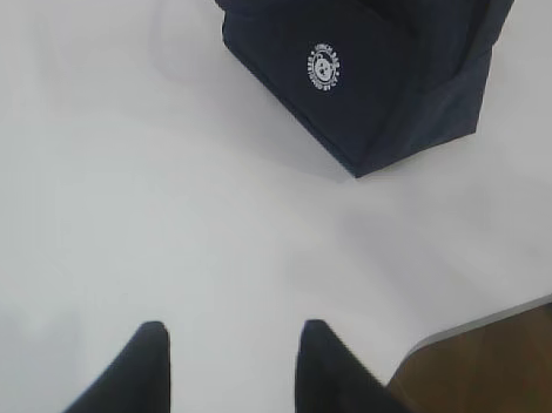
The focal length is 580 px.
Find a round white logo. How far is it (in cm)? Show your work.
Pixel: (325, 68)
Edge pixels: (324, 43), (324, 90)
Apparent span = 90 - 43 = 47 px
Physical span ≈ 3.6 cm
Depth = focal length * physical span / apparent span = 580 * 3.6 / 47 = 44.4 cm
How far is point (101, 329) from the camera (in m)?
0.386
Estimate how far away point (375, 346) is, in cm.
37.4
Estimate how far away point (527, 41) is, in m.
0.570
